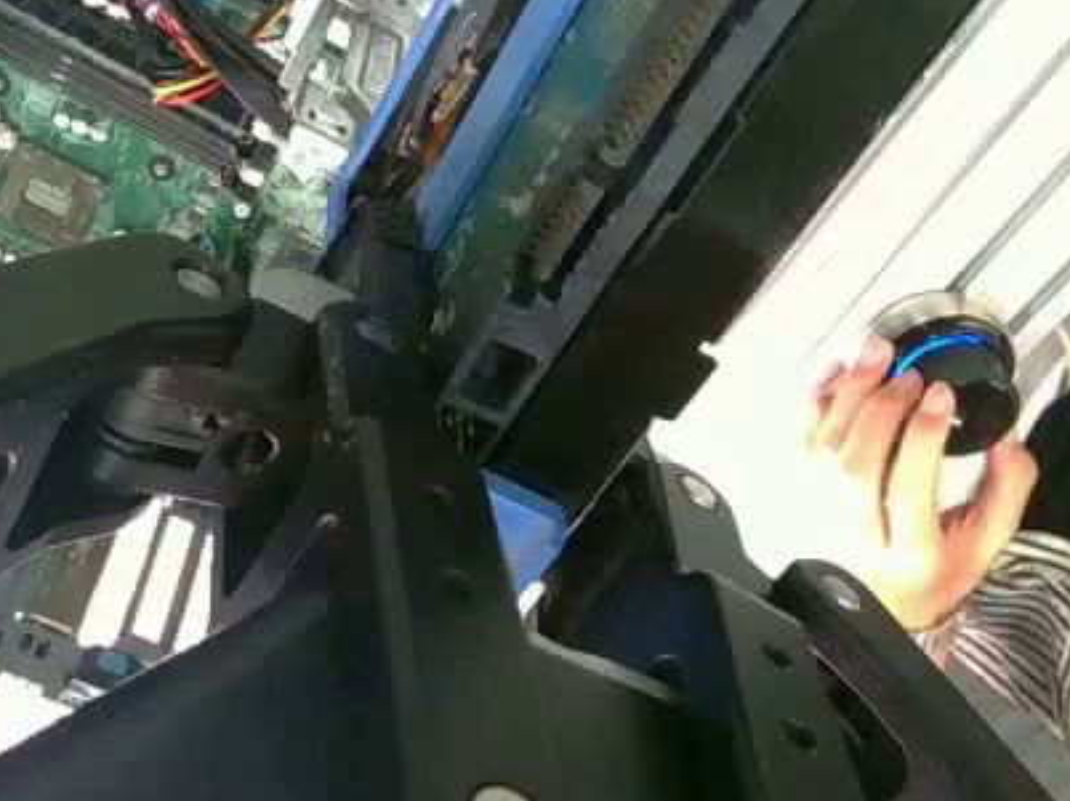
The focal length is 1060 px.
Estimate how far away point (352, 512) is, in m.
0.086
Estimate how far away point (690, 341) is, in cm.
10.9
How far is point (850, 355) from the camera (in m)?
0.520
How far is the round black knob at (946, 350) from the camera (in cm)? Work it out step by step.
Real size ≈ 7.3 cm
Edge pixels: (907, 299), (1005, 429)
Apparent size = sqrt((1005 - 907)^2 + (429 - 299)^2) = 163 px
Distance = focal length * real size / apparent size = 1060 * 7.3 / 163 = 47.5 cm
